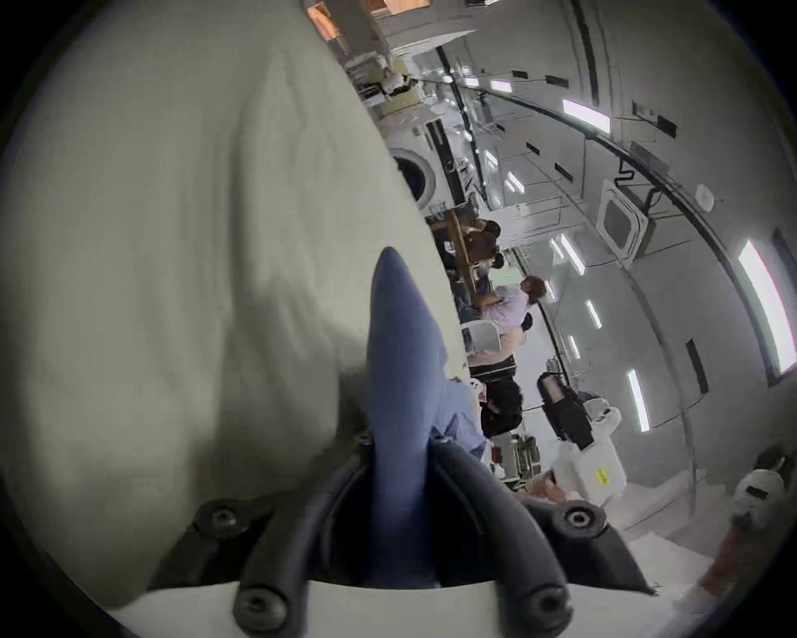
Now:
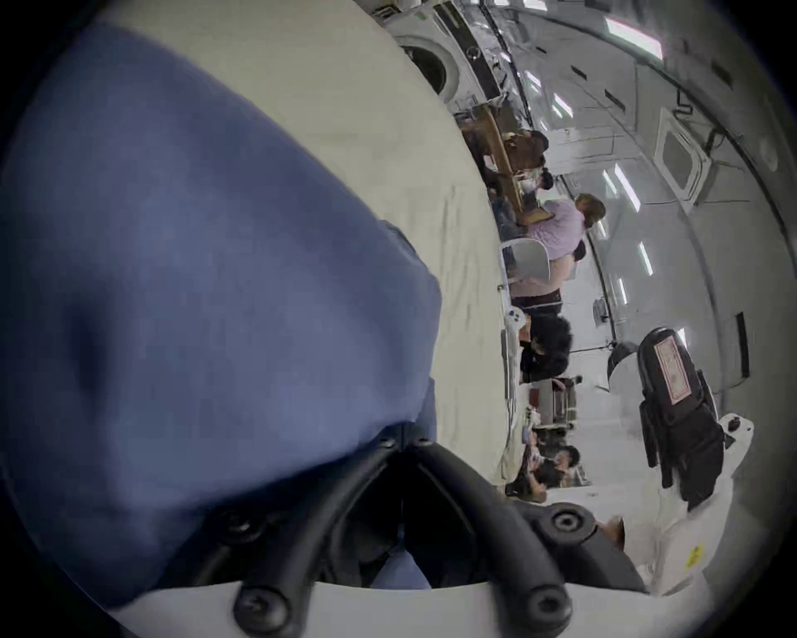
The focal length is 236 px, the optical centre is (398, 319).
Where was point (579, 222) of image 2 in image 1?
[524, 302]
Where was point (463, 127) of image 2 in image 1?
[432, 226]
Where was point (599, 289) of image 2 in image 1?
[551, 349]
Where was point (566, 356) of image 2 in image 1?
[520, 413]
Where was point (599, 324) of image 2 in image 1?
hidden
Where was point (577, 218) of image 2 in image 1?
[522, 299]
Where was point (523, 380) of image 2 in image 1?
[484, 436]
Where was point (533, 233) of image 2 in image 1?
[486, 314]
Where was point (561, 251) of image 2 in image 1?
[509, 326]
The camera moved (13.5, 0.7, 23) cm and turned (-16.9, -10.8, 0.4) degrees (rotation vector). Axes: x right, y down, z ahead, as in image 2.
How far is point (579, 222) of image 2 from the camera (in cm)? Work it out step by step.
Same point in image 1: (524, 302)
Lens distortion: too large to triangulate
Depth: about 108.5 cm
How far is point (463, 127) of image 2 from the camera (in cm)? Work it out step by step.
Same point in image 1: (432, 226)
Lens distortion: too large to triangulate
Depth: about 98.8 cm
